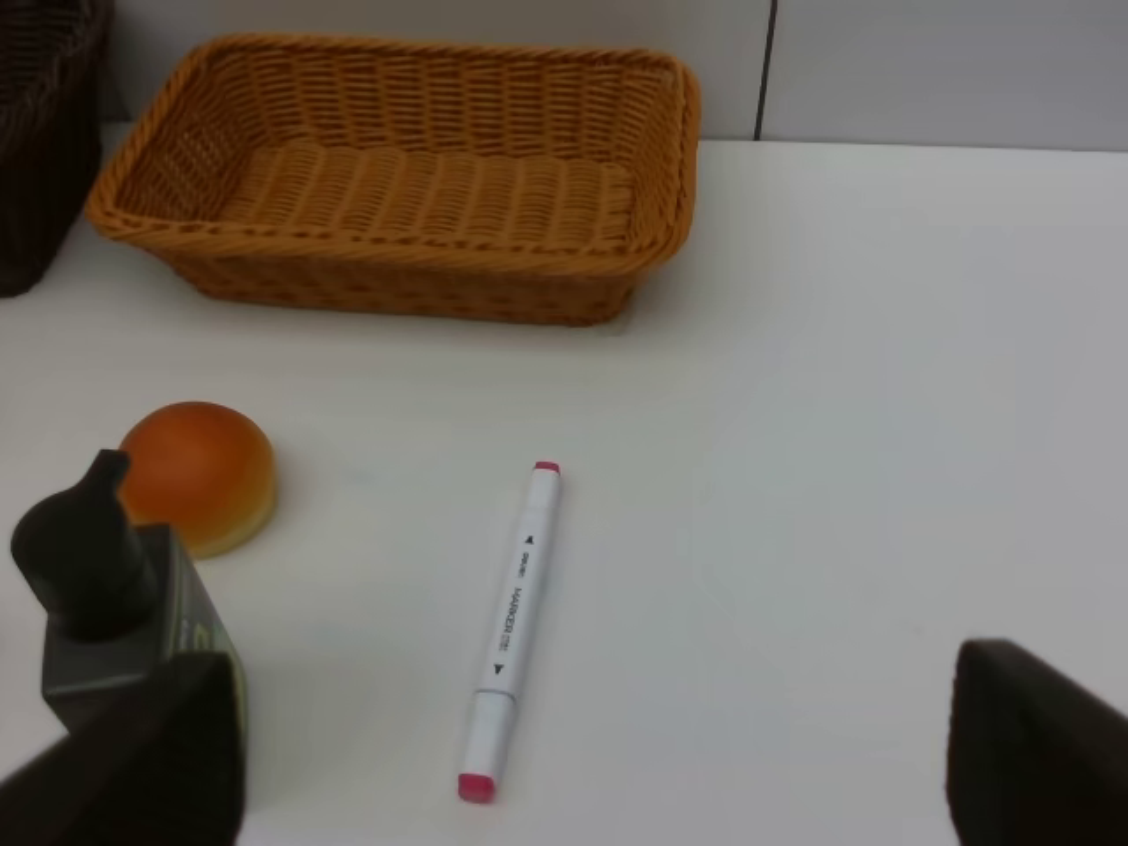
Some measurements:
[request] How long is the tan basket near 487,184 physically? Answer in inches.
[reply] Somewhere around 11.6 inches.
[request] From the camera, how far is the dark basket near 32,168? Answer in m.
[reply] Around 0.552 meters.
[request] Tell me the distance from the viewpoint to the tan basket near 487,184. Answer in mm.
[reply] Estimated at 641 millimeters.
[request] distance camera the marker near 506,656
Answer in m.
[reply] The marker near 506,656 sits about 0.411 meters away.
